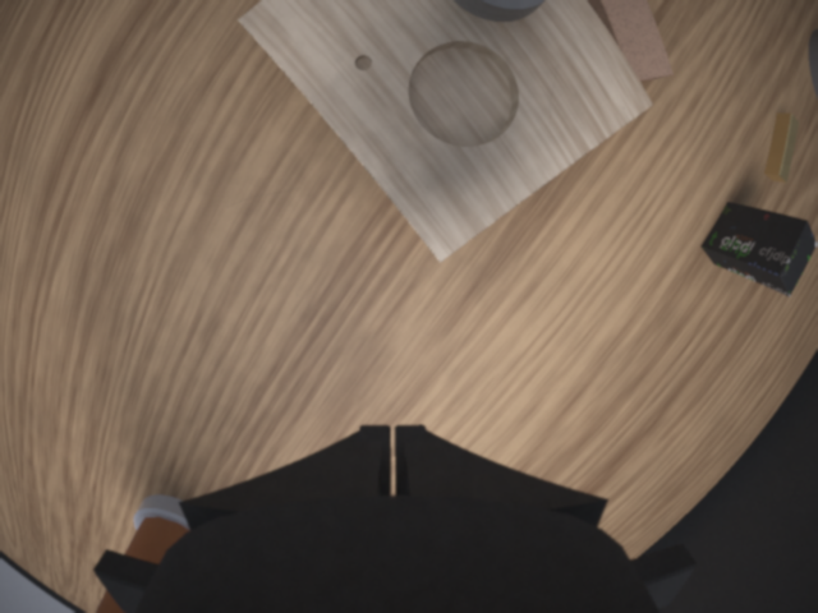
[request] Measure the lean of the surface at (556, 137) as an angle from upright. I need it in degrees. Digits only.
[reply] 90
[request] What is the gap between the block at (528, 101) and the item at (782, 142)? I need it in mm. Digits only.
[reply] 157
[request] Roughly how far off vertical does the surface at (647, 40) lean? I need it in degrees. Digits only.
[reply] 90
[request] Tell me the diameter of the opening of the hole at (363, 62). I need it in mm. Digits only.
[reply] 7
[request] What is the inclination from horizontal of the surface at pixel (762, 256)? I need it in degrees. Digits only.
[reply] 90
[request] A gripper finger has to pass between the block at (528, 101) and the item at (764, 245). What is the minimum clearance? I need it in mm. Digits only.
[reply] 116
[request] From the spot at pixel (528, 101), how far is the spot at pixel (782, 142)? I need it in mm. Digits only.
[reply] 239
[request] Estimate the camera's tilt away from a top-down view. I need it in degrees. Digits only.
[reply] 20
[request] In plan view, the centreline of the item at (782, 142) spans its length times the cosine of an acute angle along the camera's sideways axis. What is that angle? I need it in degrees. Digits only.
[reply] 72
